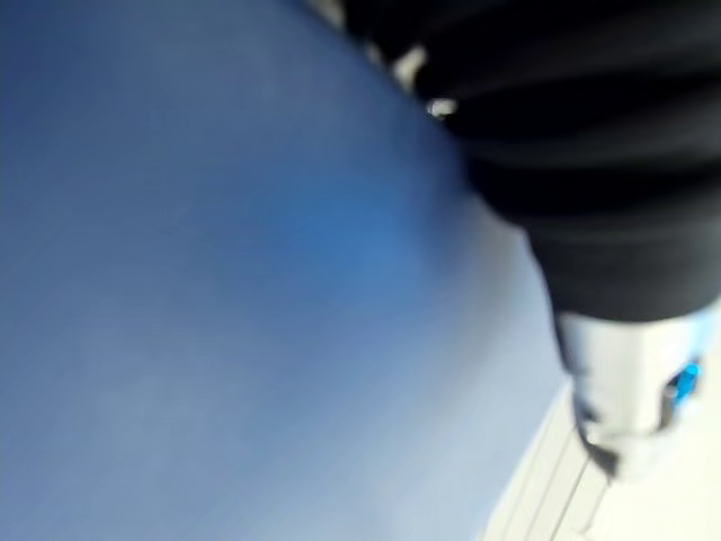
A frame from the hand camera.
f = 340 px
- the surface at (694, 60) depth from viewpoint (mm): 73
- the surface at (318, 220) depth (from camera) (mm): 62
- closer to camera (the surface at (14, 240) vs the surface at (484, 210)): surface at (14, 240)
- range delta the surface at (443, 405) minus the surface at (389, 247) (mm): 78
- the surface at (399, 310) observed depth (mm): 85
